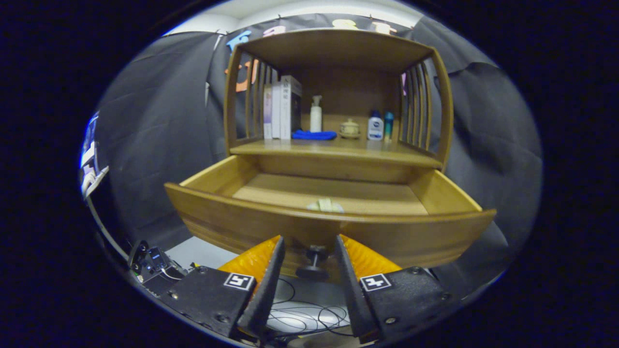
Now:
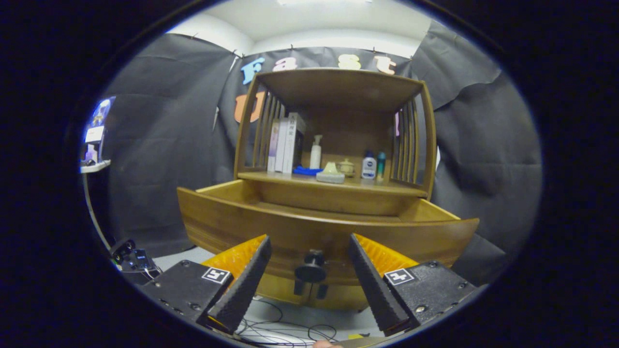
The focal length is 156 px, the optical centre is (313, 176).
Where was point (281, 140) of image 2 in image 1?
[276, 105]
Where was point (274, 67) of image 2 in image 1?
[262, 36]
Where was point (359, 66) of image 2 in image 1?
[356, 29]
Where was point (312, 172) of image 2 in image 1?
[313, 136]
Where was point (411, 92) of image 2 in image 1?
[419, 55]
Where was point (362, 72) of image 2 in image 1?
[361, 32]
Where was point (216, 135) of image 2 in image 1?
[210, 109]
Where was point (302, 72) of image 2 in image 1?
[291, 34]
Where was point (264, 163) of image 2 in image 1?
[259, 131]
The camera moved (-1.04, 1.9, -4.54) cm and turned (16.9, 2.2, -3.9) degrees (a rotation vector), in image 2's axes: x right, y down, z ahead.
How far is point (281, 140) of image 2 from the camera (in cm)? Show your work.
In image 1: (276, 105)
Lens distortion: too large to triangulate
Depth by eye ≈ 58.4 cm
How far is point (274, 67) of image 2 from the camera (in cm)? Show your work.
In image 1: (262, 36)
Lens distortion: too large to triangulate
Depth by eye ≈ 106.1 cm
